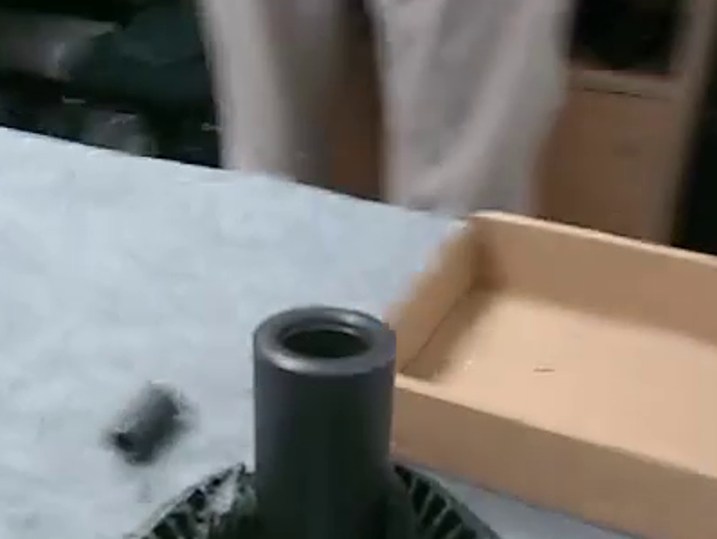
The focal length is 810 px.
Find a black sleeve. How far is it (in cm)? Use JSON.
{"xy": [325, 431], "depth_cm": 11.0}
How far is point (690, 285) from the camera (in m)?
0.382
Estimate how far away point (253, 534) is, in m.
0.122
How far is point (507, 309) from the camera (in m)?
0.414
